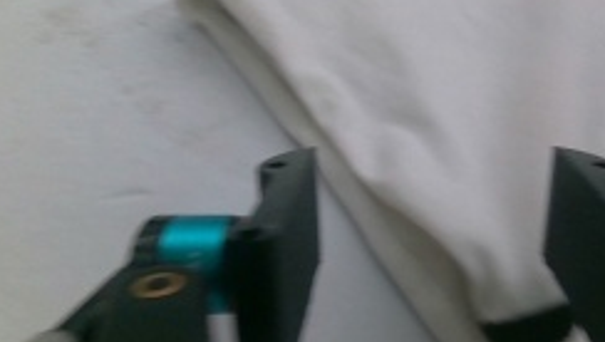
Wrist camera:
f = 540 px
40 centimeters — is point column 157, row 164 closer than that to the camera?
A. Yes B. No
A. Yes
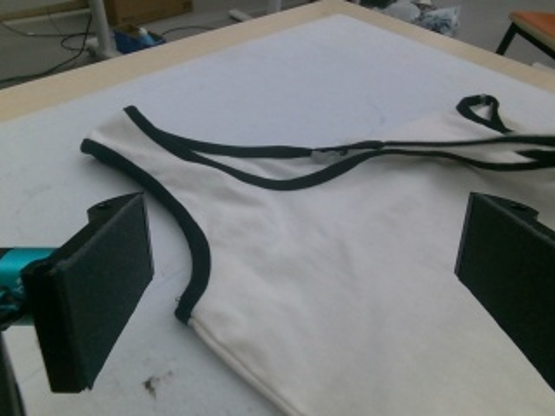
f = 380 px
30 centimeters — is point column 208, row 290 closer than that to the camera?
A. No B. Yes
B. Yes
